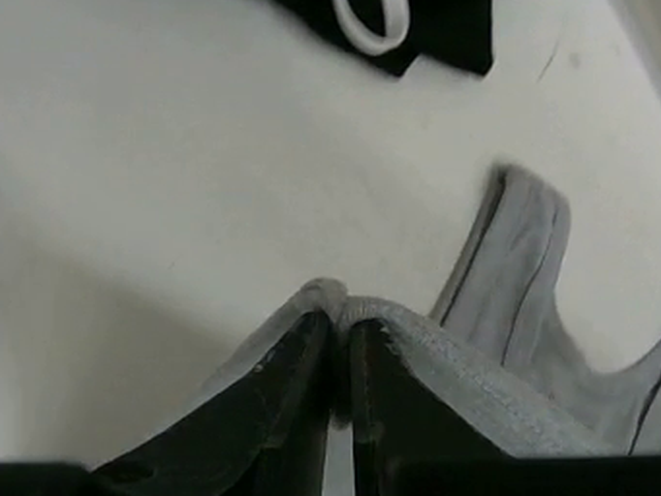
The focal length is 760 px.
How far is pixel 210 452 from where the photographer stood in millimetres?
82

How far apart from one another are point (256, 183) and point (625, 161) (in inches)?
8.70

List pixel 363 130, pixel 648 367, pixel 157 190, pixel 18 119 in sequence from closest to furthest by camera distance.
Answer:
pixel 18 119 < pixel 157 190 < pixel 363 130 < pixel 648 367

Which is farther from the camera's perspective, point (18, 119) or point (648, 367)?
point (648, 367)

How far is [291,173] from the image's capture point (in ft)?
0.935

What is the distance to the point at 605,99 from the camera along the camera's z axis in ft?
1.279

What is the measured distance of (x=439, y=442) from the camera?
83 mm

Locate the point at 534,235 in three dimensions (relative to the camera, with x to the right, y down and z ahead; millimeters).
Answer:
(97, -6, 356)

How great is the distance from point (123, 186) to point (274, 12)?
0.291 ft

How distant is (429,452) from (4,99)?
198mm

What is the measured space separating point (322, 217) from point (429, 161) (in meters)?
0.060

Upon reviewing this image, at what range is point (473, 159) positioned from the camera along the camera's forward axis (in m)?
0.337

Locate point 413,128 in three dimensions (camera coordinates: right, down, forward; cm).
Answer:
(3.5, -5.0, 31.8)

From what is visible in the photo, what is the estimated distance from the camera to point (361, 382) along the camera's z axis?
10.4 cm

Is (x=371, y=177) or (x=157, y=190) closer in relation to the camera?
(x=157, y=190)

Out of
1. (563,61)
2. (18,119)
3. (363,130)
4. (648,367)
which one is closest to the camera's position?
(18,119)

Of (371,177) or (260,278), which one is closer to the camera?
(260,278)

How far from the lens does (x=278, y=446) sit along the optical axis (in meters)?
0.086

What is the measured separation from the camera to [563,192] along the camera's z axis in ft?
1.211

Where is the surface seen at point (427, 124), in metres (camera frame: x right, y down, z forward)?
(0.042, -0.053, 0.322)

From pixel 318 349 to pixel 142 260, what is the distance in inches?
5.64

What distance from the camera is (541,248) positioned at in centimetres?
35.8

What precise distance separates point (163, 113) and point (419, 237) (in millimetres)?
119
